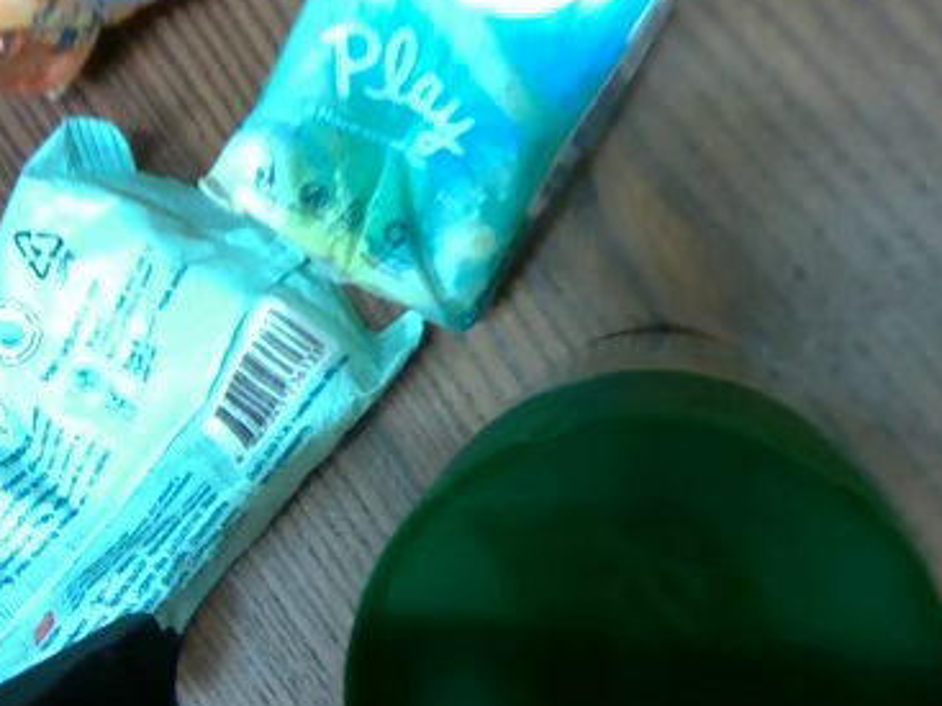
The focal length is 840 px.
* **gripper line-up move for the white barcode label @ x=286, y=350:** 56 mm left; 10 mm up
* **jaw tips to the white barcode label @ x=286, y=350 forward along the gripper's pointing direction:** 66 mm
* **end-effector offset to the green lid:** 6 mm right; 10 mm up; 8 mm back
